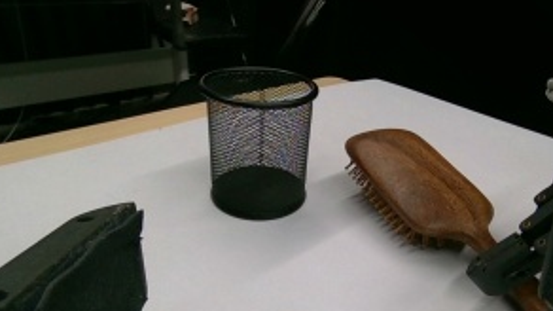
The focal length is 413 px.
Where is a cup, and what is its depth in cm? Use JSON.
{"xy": [258, 141], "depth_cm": 29.7}
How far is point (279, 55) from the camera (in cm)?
88.3
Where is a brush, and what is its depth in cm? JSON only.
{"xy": [417, 185], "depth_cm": 32.0}
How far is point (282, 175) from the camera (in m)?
0.323
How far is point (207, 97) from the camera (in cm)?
29.2
